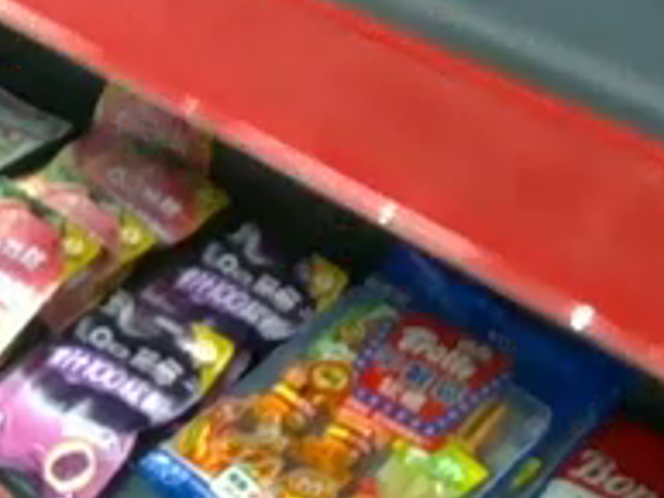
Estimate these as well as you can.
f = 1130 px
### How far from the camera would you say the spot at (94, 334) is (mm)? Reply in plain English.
It's roughly 726 mm from the lens.

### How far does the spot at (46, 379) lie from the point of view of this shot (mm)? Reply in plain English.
The spot at (46, 379) sits about 694 mm away.

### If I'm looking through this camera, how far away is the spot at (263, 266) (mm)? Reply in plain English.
Looks like 771 mm.

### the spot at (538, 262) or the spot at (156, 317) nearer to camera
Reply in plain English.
The spot at (538, 262) is in front.

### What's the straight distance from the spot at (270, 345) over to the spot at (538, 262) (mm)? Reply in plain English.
About 509 mm apart.

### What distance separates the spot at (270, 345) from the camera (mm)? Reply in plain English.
729 mm, roughly.

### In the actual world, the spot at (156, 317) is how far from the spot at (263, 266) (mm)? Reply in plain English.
Estimated: 82 mm.

